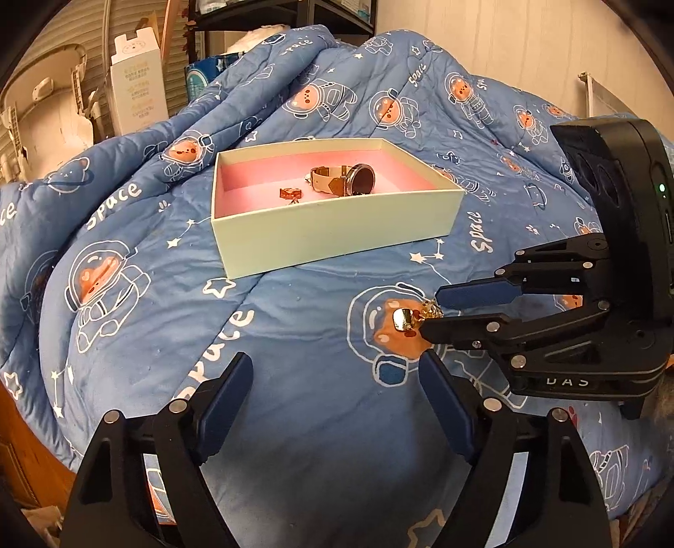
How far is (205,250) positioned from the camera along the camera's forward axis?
183 millimetres

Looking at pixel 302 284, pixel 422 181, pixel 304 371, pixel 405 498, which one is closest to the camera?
pixel 405 498

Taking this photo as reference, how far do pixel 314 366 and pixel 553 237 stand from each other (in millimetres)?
346

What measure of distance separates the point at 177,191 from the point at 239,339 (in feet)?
0.745

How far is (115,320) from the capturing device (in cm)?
12.4

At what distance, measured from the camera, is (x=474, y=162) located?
391mm

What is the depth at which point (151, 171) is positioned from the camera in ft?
0.715

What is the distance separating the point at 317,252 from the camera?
183 millimetres

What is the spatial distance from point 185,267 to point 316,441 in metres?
0.147

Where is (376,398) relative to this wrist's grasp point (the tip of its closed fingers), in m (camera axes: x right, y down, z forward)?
(0.020, 0.021, -0.014)

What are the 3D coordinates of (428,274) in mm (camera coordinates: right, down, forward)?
(69, -7, 186)

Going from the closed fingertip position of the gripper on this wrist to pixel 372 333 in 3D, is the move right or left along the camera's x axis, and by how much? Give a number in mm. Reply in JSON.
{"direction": "right", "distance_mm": 21}

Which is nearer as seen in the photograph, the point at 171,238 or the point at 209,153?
the point at 171,238

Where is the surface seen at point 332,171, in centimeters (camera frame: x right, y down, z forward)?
(-0.4, -12.4, 26.8)

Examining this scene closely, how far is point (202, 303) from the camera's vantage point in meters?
0.149

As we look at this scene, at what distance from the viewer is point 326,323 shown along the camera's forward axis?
0.493 feet

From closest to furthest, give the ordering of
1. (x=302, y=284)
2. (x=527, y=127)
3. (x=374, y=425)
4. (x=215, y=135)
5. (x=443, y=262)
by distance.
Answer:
(x=374, y=425)
(x=302, y=284)
(x=443, y=262)
(x=215, y=135)
(x=527, y=127)

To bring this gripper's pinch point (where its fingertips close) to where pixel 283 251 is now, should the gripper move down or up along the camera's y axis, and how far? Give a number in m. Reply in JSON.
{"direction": "up", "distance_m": 0.057}

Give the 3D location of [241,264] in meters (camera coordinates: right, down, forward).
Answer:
(-0.064, -0.013, 0.164)

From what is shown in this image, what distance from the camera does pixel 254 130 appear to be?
32.3 centimetres

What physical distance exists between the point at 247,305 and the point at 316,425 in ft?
0.279

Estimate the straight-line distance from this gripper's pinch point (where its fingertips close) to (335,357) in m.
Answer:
0.006

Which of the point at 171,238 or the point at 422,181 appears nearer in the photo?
the point at 171,238

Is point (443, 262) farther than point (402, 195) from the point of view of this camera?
Yes

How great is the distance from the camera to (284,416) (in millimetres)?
107

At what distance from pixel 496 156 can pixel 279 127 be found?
429mm

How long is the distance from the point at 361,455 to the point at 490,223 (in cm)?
26.3
